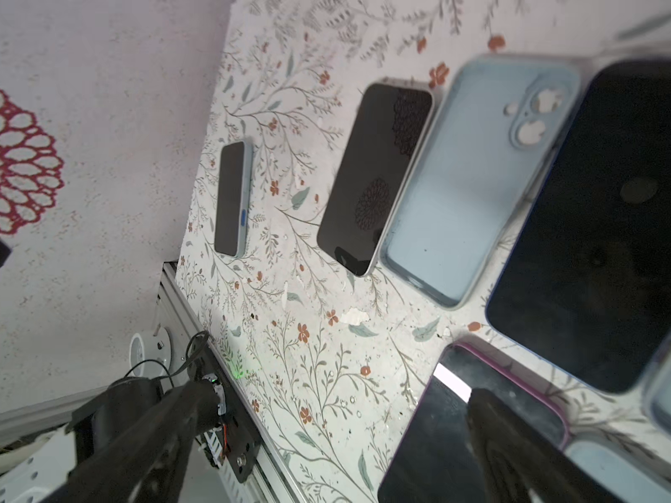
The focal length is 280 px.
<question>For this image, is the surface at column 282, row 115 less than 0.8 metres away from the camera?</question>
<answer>Yes</answer>
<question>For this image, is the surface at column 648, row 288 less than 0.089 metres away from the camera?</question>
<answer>No</answer>
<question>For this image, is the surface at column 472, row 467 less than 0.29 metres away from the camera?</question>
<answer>Yes</answer>
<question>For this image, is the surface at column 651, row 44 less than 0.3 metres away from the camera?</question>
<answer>Yes</answer>
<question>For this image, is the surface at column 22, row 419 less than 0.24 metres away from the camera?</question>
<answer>No</answer>
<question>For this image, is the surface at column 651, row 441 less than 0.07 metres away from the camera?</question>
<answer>No</answer>
